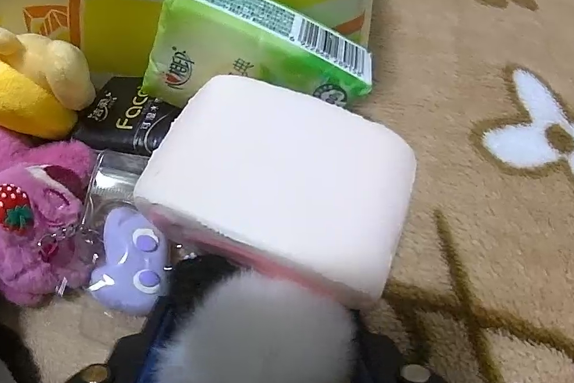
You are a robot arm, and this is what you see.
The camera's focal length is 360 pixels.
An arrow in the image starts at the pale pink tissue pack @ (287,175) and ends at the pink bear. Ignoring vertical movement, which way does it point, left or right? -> left
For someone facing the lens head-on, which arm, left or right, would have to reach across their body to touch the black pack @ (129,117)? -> left
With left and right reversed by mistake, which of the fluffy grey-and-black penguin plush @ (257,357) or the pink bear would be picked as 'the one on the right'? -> the pink bear
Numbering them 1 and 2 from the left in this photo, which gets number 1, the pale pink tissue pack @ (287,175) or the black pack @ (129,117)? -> the black pack
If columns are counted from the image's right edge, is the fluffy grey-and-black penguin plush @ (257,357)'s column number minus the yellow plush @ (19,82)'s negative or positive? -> negative
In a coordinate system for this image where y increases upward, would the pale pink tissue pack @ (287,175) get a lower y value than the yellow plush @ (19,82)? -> yes
